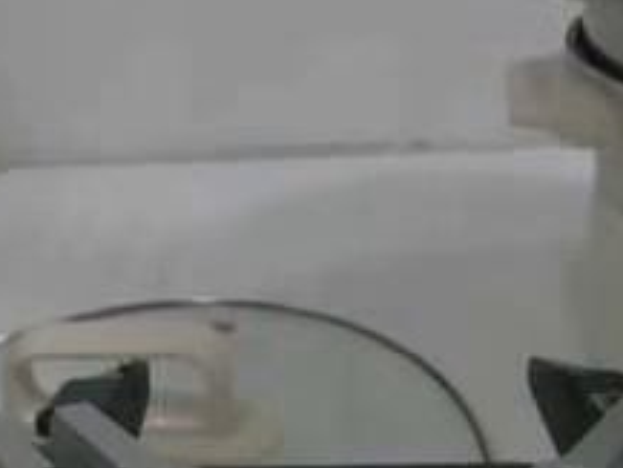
Question: How far away from the viewer does the spot at column 279, row 265 sit?
Answer: About 56.1 centimeters

Question: Tell me the distance from the viewpoint to the spot at column 87, row 216.
Answer: About 64.2 centimeters

Question: Please report the distance between the lens and the spot at column 351, row 96.
Answer: About 71.1 centimeters

Question: If I'm looking through this camera, how far away is the spot at column 489, row 228?
Answer: About 59.0 centimeters

